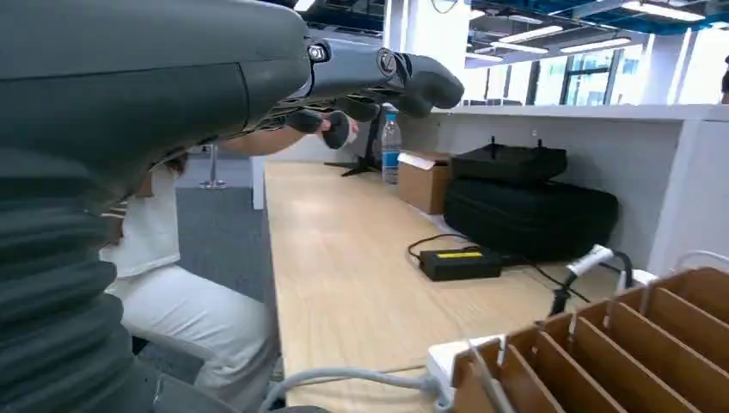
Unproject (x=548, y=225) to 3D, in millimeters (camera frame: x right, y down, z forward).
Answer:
(266, 26, 548)

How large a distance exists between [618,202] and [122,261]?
3.061 feet

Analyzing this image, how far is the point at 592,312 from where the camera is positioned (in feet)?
0.776

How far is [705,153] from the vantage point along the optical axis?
0.354m

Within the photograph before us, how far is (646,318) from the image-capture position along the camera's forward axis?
234 millimetres

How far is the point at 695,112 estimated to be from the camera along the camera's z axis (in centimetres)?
34.7

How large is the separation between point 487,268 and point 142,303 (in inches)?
27.61

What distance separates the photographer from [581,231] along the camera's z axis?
567 millimetres

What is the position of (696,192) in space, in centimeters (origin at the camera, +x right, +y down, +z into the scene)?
(32.6, -1.6, 36.4)

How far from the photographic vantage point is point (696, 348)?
0.204m

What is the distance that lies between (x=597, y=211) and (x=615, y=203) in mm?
40

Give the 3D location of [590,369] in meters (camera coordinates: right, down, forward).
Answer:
(0.132, 0.097, 0.219)

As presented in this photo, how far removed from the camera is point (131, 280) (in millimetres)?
771

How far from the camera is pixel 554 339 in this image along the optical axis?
237 millimetres

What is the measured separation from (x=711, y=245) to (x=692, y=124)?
0.447 ft

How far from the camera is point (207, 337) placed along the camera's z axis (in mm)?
789
